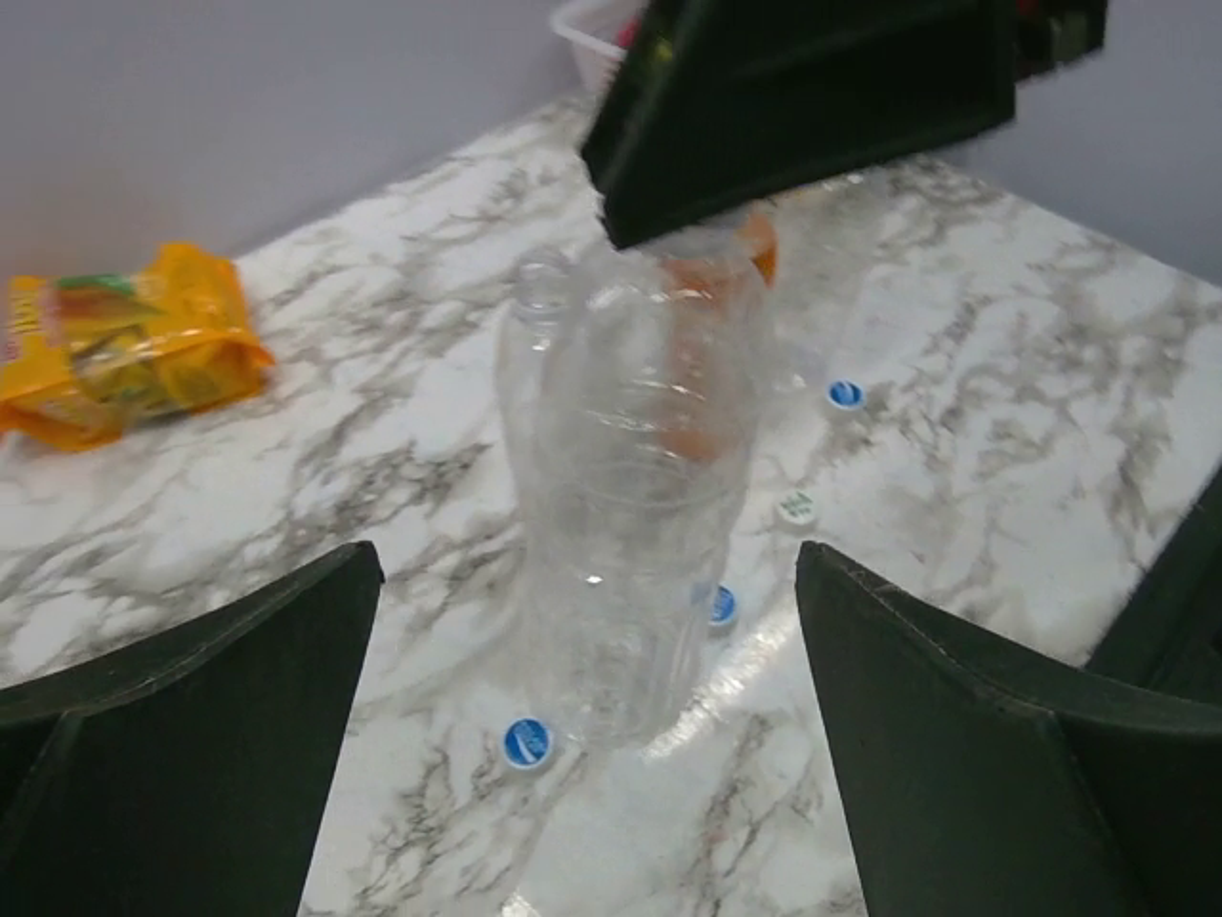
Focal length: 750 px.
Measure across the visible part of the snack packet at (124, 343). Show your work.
True span ≈ 10.9 cm
Edges: (109, 276), (141, 418)
Apparent span = √((141 − 109)² + (418 − 276)²) = 146 px
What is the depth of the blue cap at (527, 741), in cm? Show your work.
True span ≈ 2.6 cm
Edges: (527, 719), (527, 770)
Apparent span = 770 − 719 = 51 px
Distance from the camera = focal length × true span ÷ apparent span = 750 × 2.6 ÷ 51 = 38.2 cm
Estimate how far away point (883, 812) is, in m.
0.104
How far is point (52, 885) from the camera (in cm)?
6.8
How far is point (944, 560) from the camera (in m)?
0.481
